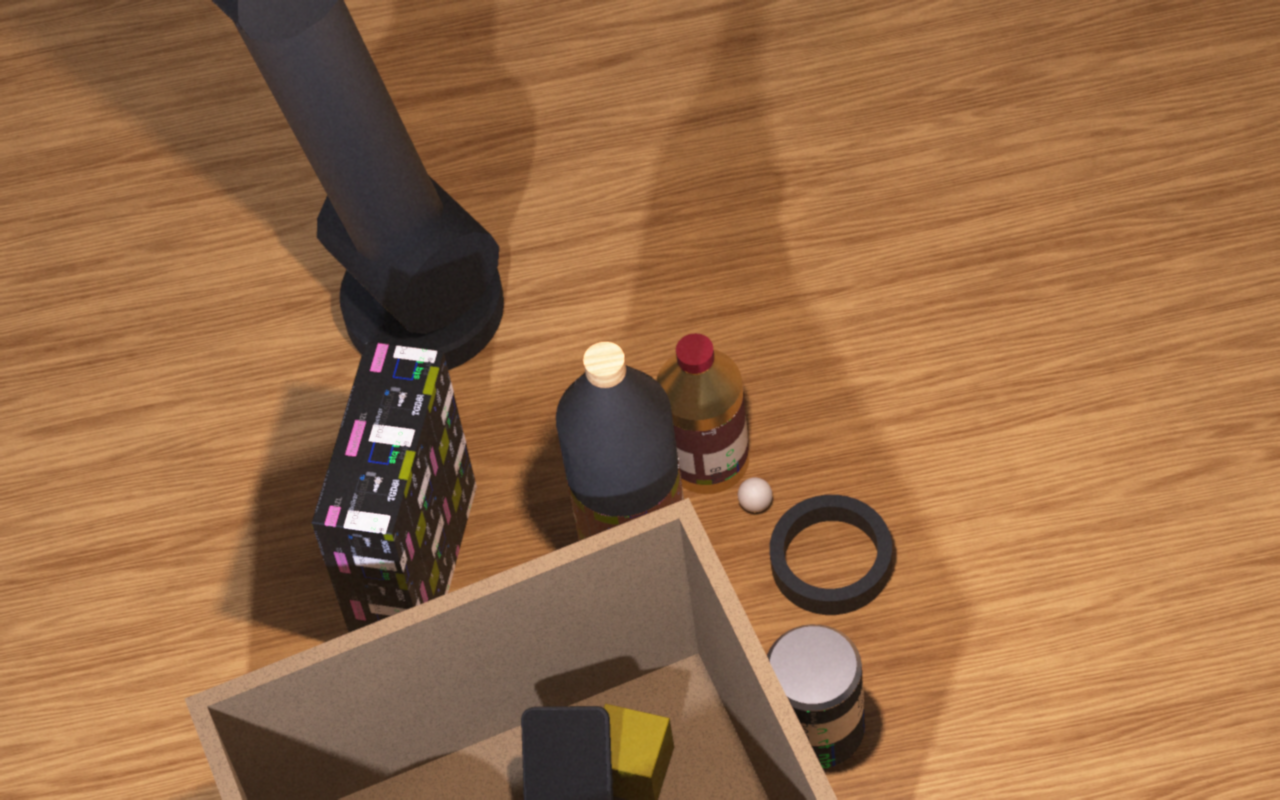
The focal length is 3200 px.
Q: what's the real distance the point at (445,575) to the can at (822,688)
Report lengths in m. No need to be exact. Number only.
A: 0.4
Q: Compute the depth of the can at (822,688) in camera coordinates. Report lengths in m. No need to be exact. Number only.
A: 2.4
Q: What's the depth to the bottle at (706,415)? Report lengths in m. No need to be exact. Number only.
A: 2.5
